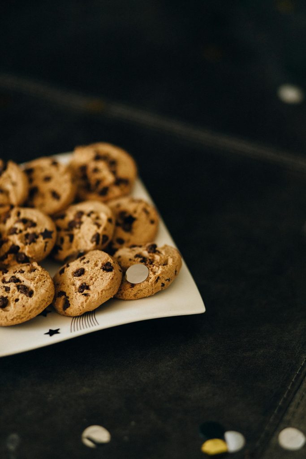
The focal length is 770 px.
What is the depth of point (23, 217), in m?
0.611
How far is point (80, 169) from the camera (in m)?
0.679
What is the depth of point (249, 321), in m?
0.600
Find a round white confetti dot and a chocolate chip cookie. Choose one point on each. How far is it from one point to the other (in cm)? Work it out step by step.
Round white confetti dot: at (95, 436), depth ≈ 51.7 cm
Chocolate chip cookie: at (86, 283), depth ≈ 56.3 cm
Offset in the image plane ≈ 10.0 cm
Depth offset = 56.3 - 51.7 = 4.6 cm
Distance = sqrt(offset in the image plane^2 + depth offset^2) = sqrt(10.0^2 + 4.6^2) = 11.0 cm
